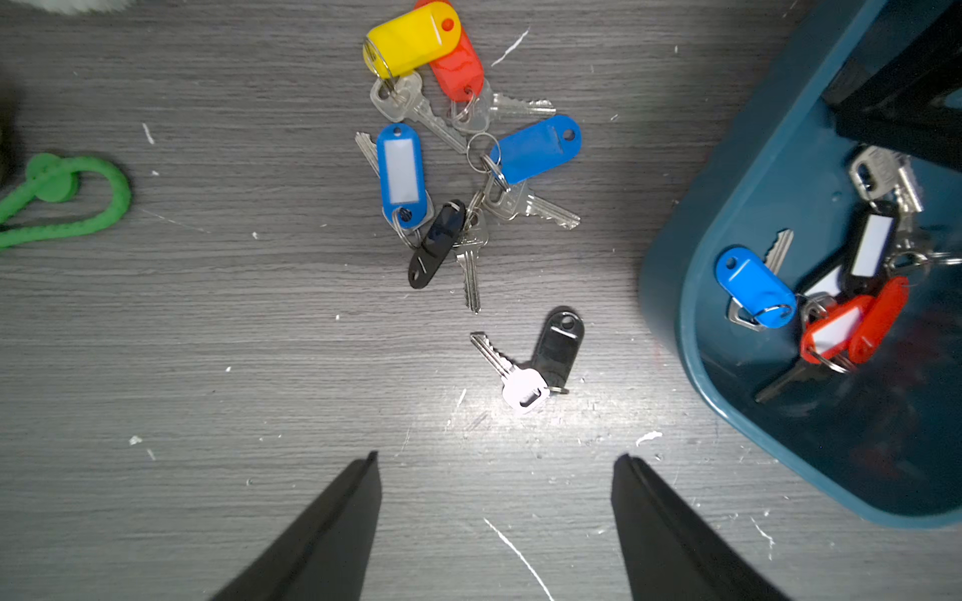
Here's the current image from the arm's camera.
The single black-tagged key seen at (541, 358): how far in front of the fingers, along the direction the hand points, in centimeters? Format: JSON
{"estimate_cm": 8.9}
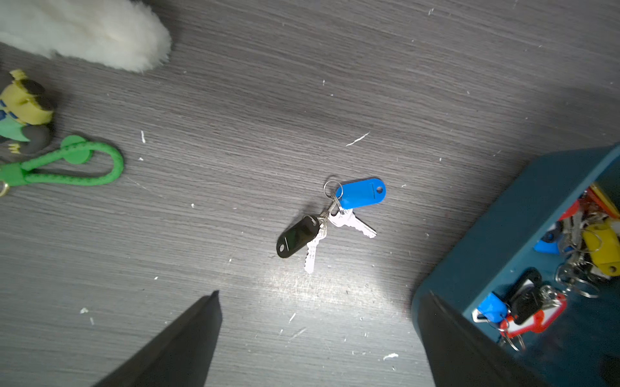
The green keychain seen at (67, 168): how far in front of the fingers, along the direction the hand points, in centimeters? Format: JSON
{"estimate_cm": 10.8}
